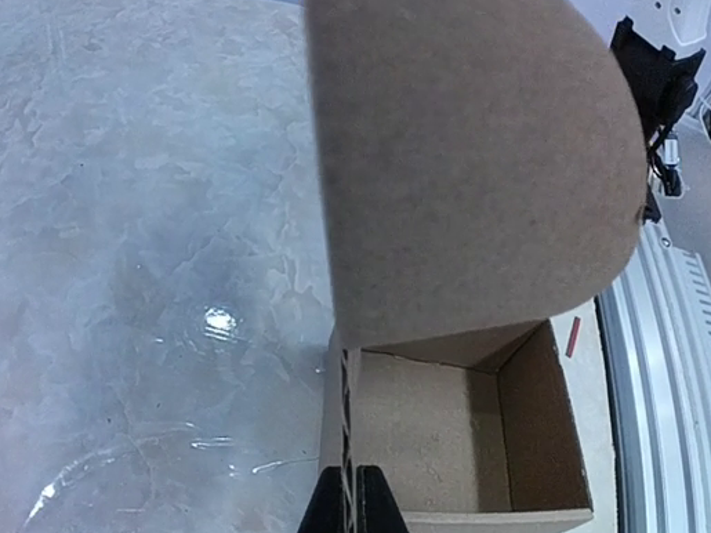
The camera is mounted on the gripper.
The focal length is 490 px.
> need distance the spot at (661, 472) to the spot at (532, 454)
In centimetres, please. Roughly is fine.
12 centimetres
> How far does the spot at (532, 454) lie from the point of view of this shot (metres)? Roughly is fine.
0.22 metres
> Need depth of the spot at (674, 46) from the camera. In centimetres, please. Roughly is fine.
32 centimetres
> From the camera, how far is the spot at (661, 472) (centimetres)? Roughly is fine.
25 centimetres
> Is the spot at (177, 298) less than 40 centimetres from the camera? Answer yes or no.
yes
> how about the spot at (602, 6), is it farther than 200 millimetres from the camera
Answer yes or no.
yes
